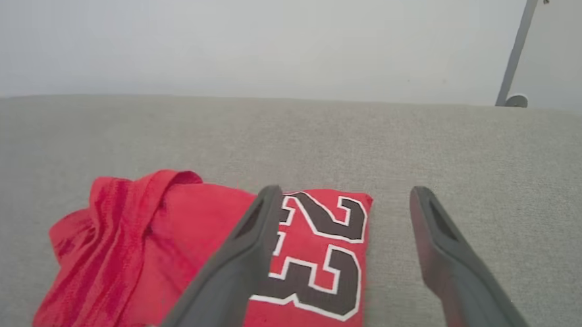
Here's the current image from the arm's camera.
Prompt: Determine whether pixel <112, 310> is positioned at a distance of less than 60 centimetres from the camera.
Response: yep

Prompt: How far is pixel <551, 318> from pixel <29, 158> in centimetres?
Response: around 54.0 centimetres

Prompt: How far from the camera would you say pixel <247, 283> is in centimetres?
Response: around 8.6 centimetres

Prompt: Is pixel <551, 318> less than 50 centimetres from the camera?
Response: yep

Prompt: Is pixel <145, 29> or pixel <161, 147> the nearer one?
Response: pixel <161, 147>

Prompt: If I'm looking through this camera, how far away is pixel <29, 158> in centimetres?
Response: around 42.3 centimetres

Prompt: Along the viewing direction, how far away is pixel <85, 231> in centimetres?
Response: around 26.3 centimetres

